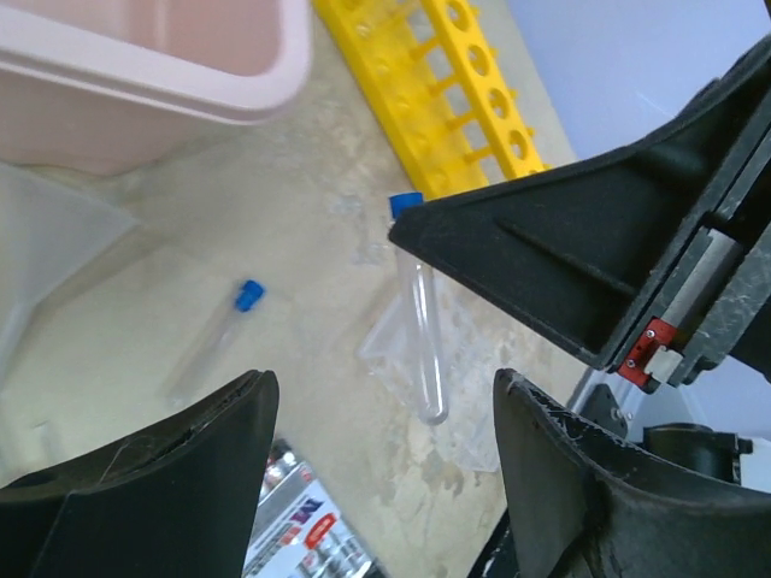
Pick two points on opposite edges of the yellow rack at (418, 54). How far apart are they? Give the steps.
Real span ≈ 9.8 cm
Opposite edges: (373, 111), (493, 55)
Apparent span = √((493 − 373)² + (111 − 55)²) = 132 px
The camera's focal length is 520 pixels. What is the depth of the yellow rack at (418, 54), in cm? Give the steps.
Depth = focal length × real span ÷ apparent span = 520 × 9.8 ÷ 132 = 38.6 cm
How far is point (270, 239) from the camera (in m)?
0.326
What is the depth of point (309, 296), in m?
0.338
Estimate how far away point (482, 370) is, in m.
0.442
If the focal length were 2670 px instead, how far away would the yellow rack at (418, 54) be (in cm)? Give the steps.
Depth = focal length × real span ÷ apparent span = 2670 × 9.8 ÷ 132 = 198.2 cm
